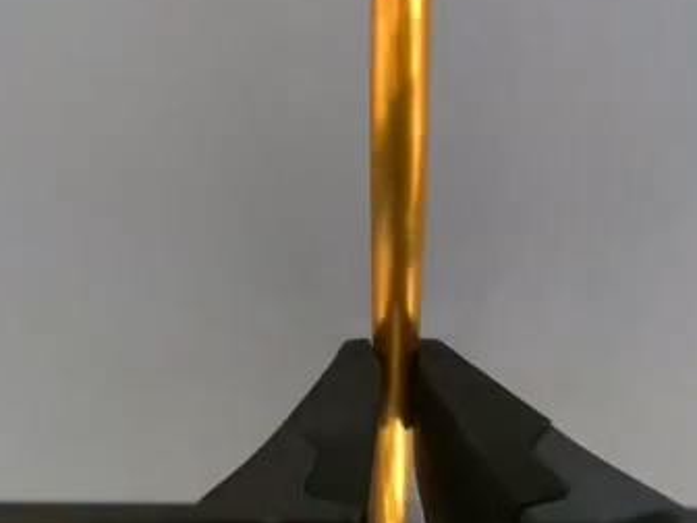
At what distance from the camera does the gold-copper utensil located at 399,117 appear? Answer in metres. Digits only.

0.103

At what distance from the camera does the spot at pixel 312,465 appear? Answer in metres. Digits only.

0.065

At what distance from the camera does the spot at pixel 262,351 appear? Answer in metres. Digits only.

0.120

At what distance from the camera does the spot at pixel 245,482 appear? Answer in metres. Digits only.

0.061

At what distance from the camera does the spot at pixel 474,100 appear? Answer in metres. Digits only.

0.109

